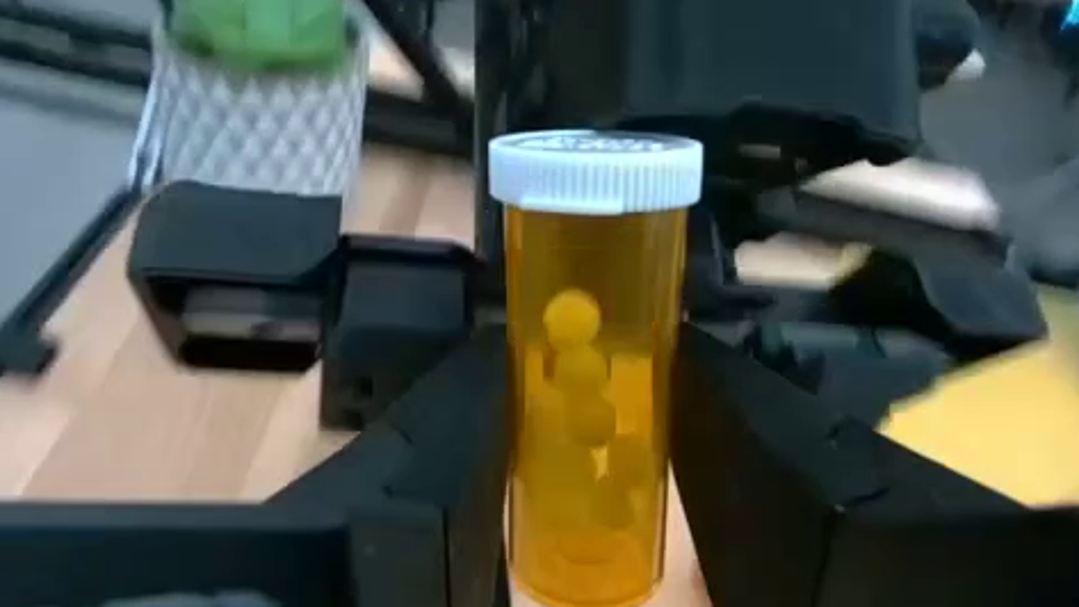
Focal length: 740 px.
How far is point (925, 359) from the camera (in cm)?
14.1
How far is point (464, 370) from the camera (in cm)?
8.7
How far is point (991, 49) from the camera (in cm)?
387.6
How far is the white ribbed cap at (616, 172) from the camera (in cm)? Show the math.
Actual size ~ 2.5 cm
Edges: (489, 172), (701, 172)
Size in the image = 701 - 489 = 212 px
Depth = focal length * actual size / size in the image = 740 * 2.5 / 212 = 8.7 cm
